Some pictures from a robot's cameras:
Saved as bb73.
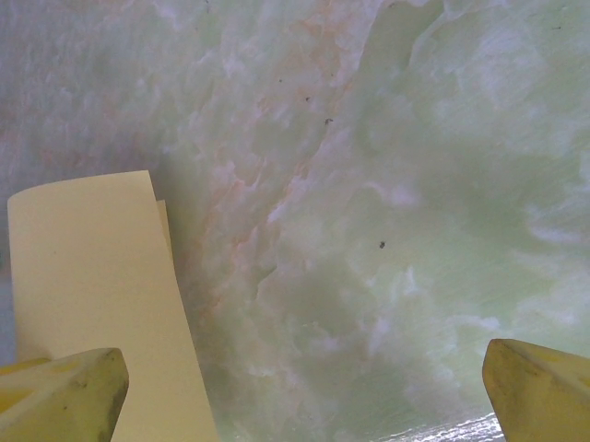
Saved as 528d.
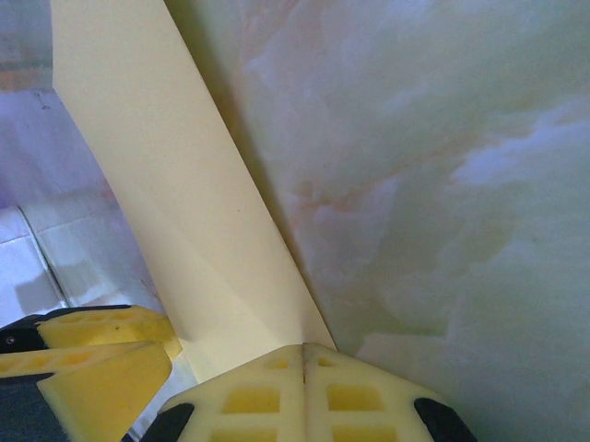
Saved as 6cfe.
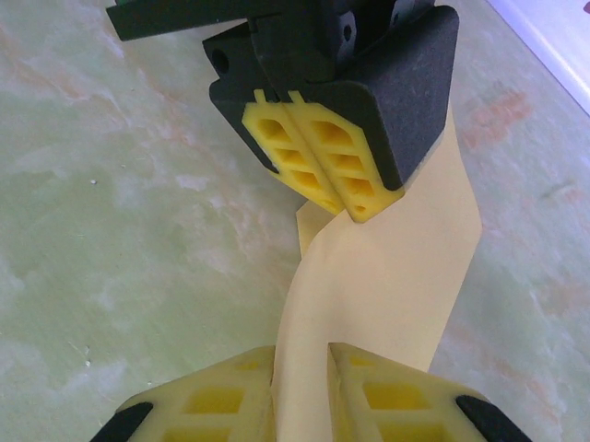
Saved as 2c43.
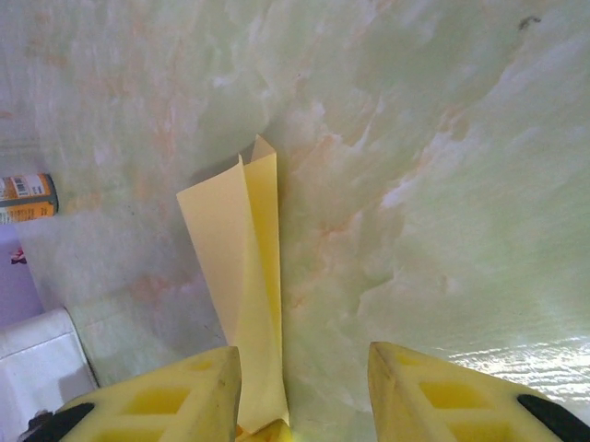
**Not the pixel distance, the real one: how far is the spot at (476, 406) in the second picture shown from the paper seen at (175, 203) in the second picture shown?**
~9.7 cm

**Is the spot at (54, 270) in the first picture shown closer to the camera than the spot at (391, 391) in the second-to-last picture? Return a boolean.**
false

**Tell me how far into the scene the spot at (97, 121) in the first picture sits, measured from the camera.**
~31.6 cm

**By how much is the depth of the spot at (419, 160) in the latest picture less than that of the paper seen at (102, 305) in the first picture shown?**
8.5 cm

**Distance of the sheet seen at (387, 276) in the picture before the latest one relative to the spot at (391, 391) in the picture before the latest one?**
~9.1 cm

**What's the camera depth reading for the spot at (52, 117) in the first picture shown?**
~36.0 cm

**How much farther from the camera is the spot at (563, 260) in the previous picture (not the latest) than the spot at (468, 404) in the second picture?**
21.7 cm

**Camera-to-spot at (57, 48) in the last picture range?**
~31.9 cm

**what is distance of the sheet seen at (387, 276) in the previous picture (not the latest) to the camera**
~15.9 cm

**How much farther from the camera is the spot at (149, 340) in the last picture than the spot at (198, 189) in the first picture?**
7.3 cm

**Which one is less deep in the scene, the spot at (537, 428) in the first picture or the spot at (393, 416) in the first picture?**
the spot at (537, 428) in the first picture

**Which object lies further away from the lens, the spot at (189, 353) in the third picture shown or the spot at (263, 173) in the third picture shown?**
the spot at (263, 173) in the third picture shown

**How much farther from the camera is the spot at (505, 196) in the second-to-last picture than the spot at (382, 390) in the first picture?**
10.1 cm

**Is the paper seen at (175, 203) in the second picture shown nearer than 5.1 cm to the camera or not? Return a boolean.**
false

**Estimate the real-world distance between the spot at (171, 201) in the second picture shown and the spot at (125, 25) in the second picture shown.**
~5.2 cm

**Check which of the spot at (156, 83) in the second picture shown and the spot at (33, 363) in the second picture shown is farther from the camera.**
the spot at (33, 363) in the second picture shown

